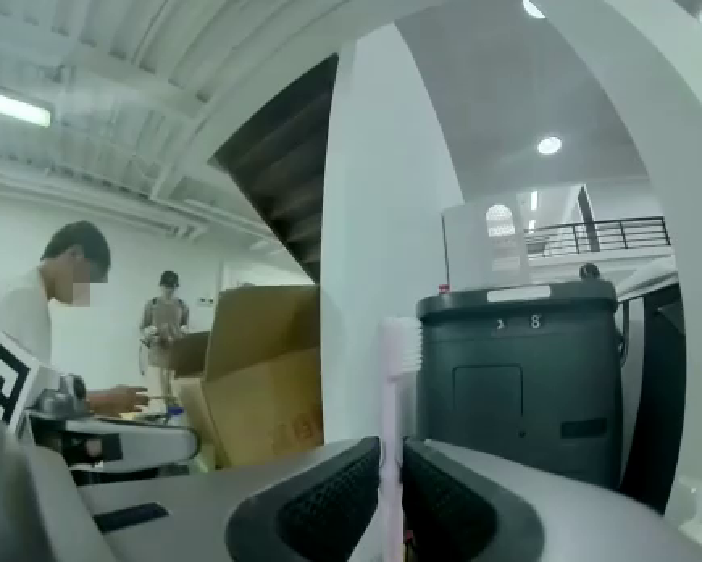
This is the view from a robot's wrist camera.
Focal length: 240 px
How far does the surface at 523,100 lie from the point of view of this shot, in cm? about 336.0 cm
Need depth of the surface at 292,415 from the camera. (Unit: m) about 0.713 m
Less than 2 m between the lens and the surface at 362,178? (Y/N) Y
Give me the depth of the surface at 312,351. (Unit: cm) about 86.9 cm
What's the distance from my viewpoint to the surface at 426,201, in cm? about 152.4 cm
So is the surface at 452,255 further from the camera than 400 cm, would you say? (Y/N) N
